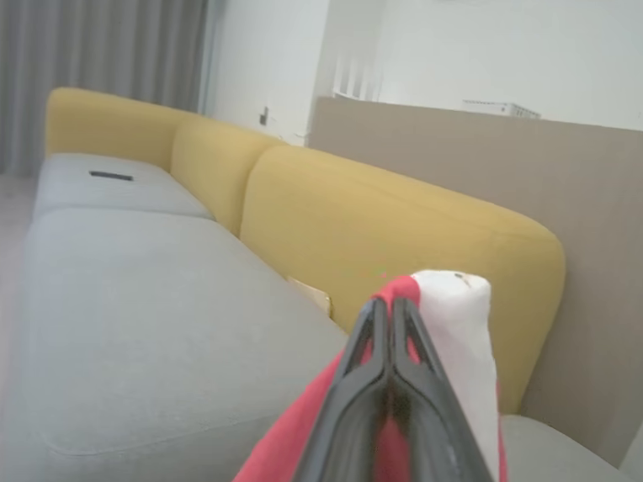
Which is at a greater distance from the camera, the point at 576,74 or the point at 197,39?
That's the point at 197,39.
Estimate how far the point at 516,96 lies from the point at 597,136 in the physical scene. (in metres)
About 0.5 metres.
How far into the scene is the point at 597,136, counting from the camera? (in metres)
0.8 metres.
How far from the camera would you say the point at 616,439 is? (in metres)
About 0.8 metres.
Give me the depth of the point at 516,96. (in metres)
About 1.3 metres.
Work out how far the point at 318,82 is from the camera's viewpoint. (in metres)
1.9 metres from the camera.
How far do you reckon the point at 576,74 is from the point at 197,39? (in metres)
It comes to 3.1 metres.
